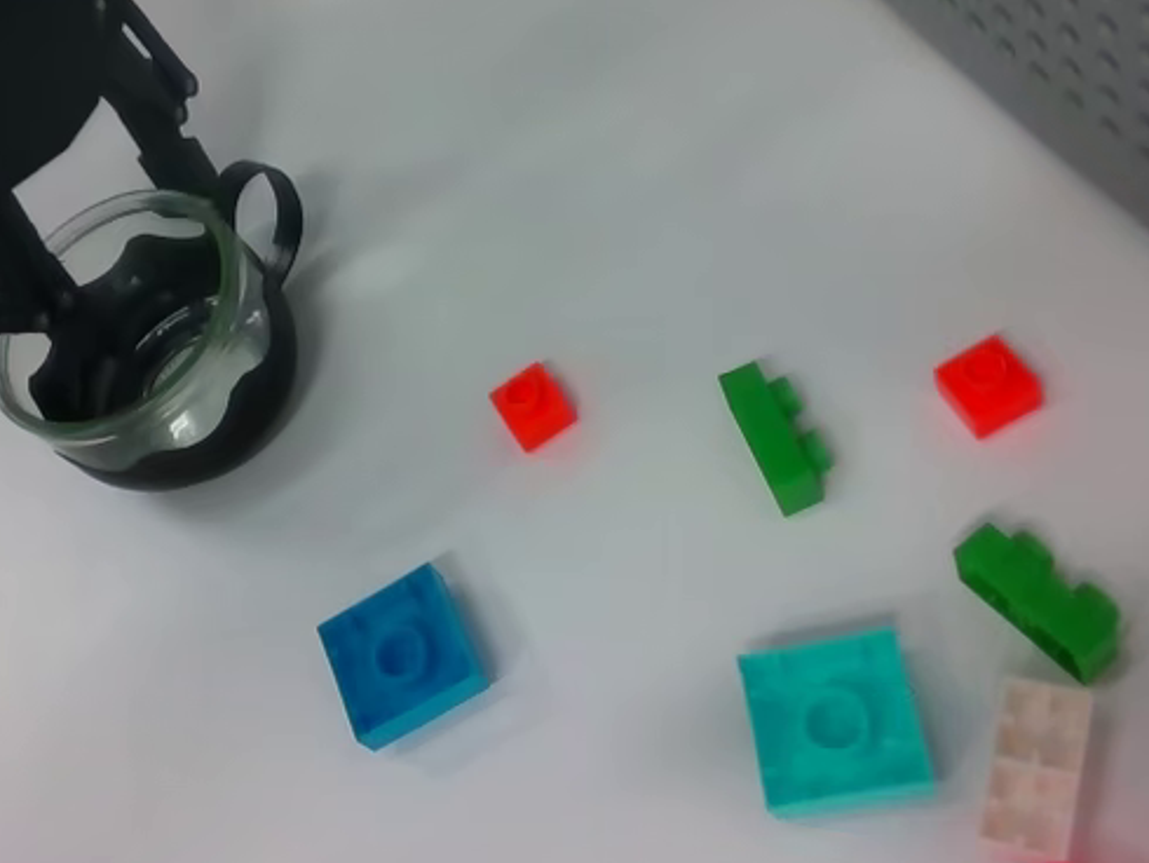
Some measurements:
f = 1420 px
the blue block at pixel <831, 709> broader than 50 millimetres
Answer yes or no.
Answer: No.
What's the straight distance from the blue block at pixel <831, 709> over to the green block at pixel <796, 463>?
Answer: The direct distance between the blue block at pixel <831, 709> and the green block at pixel <796, 463> works out to 53 millimetres.
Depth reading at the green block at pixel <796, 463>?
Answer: Seen from the camera, the green block at pixel <796, 463> lies at a depth of 308 millimetres.
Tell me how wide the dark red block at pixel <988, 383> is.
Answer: Side to side, the width of the dark red block at pixel <988, 383> is about 17 millimetres.
